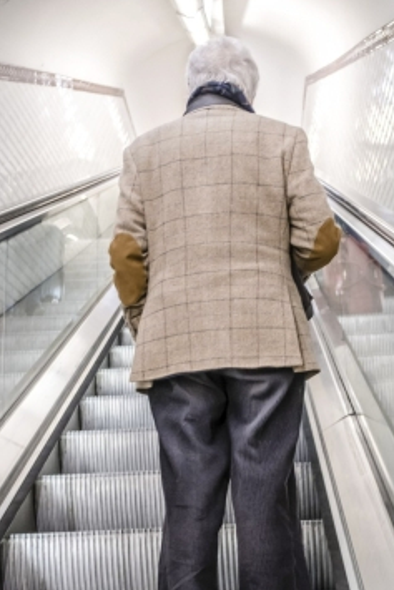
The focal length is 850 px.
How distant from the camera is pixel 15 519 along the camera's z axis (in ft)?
8.83

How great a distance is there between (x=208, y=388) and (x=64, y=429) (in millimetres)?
1652

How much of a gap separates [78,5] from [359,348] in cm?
514

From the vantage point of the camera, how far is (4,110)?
6590 millimetres

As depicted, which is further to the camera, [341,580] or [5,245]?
[5,245]

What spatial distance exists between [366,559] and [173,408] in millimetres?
611

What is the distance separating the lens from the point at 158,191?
1.97 m

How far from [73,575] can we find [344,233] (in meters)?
2.07

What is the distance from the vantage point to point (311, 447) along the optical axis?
2927 millimetres

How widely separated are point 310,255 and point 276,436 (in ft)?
1.37

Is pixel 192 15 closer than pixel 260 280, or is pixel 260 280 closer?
pixel 260 280

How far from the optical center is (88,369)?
4.04 meters

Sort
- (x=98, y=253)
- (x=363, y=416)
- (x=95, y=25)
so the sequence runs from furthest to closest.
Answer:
(x=95, y=25) > (x=98, y=253) > (x=363, y=416)

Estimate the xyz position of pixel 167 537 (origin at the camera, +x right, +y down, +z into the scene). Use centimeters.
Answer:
(-7, 56, 192)

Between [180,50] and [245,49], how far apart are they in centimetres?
940

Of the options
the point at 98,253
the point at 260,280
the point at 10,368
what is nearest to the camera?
the point at 260,280

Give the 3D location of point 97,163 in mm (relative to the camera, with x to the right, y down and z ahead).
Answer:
(-1154, -1516, 10034)

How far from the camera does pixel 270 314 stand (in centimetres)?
185

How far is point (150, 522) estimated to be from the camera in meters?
2.85

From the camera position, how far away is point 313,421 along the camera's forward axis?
3.00 meters

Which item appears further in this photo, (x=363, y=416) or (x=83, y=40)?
(x=83, y=40)

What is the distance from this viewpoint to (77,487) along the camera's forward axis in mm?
2862

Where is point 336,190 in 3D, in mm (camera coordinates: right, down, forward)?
(713, -532, 4341)
